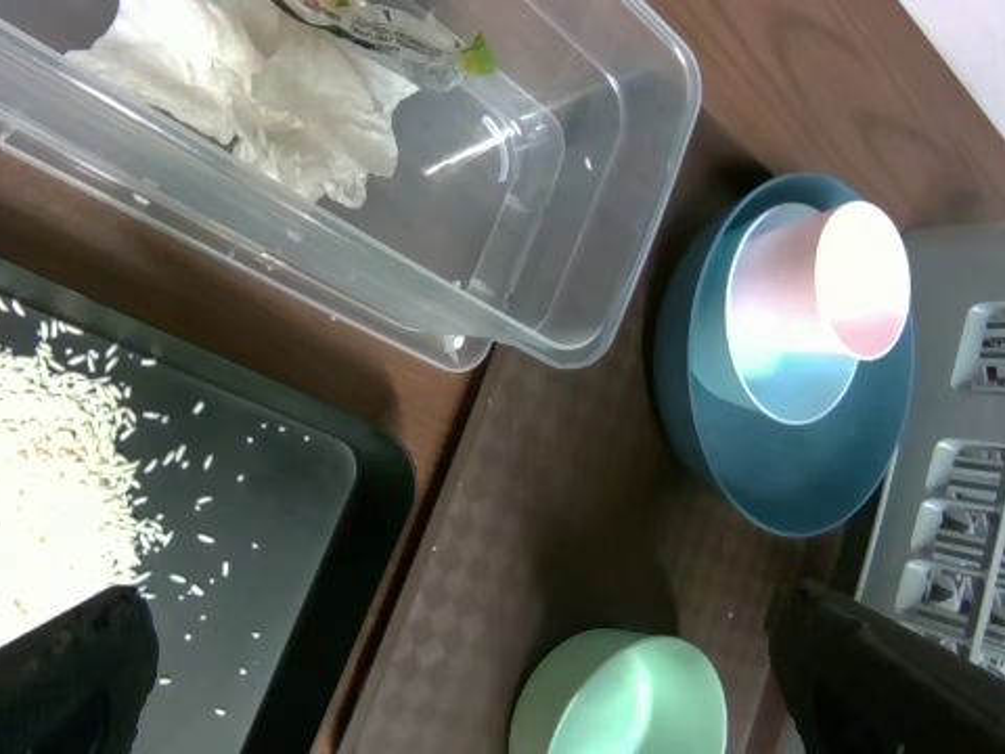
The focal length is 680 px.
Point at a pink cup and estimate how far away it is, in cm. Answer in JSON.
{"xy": [821, 285], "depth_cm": 31.1}
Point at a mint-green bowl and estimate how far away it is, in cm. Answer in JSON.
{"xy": [622, 694], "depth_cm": 37.6}
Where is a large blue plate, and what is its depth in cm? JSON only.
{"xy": [798, 474], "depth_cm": 41.3}
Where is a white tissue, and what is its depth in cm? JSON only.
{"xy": [254, 76], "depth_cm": 23.8}
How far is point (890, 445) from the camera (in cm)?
42.0
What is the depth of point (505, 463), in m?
0.338
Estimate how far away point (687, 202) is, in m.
0.395
